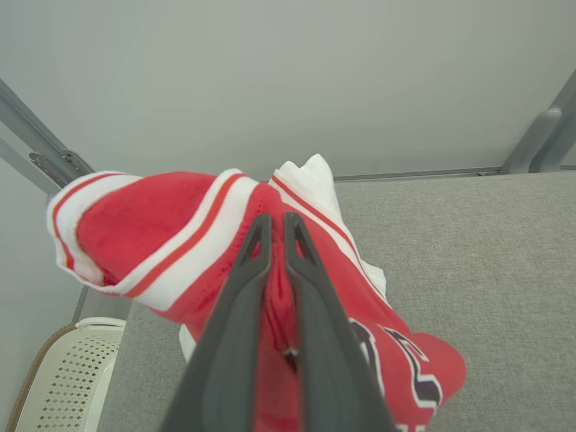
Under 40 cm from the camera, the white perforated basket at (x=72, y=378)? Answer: No
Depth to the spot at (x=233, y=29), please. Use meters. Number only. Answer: 0.41
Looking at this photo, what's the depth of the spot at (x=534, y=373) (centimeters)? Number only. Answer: 22
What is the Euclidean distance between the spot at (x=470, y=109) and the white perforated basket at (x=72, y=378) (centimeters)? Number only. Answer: 87
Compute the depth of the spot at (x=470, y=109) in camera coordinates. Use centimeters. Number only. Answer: 53
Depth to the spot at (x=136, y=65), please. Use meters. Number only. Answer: 0.45
